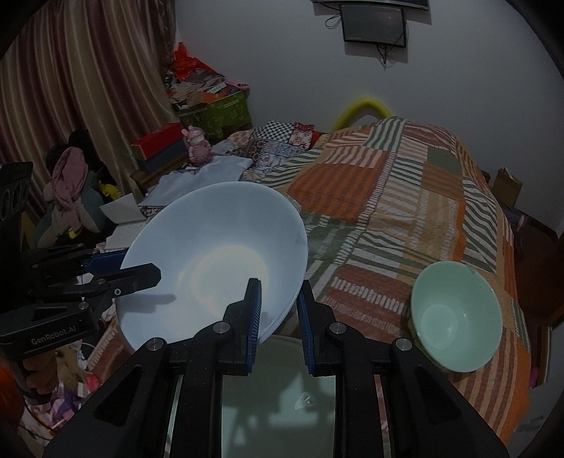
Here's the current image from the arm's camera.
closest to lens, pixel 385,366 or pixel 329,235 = pixel 385,366
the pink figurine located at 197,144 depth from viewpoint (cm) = 99.1
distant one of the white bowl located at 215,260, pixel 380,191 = pixel 380,191
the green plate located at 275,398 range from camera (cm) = 17.3
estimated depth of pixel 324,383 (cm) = 17.4
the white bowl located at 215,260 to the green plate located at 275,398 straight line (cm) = 15.1
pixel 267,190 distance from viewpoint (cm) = 15.8
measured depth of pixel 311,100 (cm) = 139.7
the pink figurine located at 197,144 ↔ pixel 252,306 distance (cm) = 109.1
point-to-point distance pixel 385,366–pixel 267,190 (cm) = 13.4
